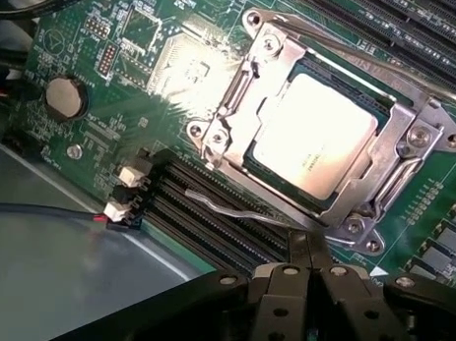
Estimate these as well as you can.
object width the cpu - 3.7 cm
dist the green motherboard located at column 138, row 30 to the cpu located at column 310, row 139 - 9.3 cm
